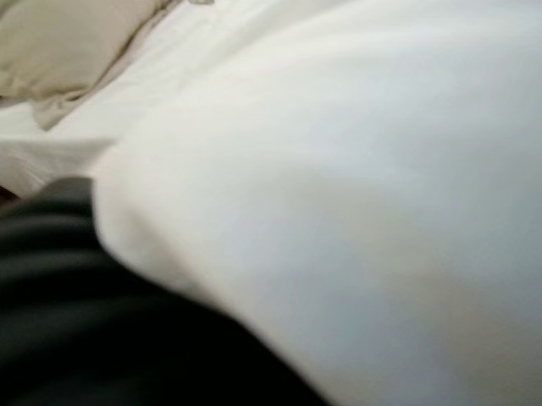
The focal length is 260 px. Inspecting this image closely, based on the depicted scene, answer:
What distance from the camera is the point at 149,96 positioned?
0.363 m

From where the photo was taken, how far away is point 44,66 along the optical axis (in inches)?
15.76

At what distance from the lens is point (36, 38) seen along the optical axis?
0.398 m

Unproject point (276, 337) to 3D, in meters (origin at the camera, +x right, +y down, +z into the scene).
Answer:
(0.004, 0.028, 0.049)

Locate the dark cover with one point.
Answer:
[85, 295]

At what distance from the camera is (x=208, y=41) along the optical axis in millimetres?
445

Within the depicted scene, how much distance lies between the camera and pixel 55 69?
402 millimetres

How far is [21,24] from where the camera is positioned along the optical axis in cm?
39.4

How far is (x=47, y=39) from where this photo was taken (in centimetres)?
40.2

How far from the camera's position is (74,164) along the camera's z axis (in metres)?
0.380
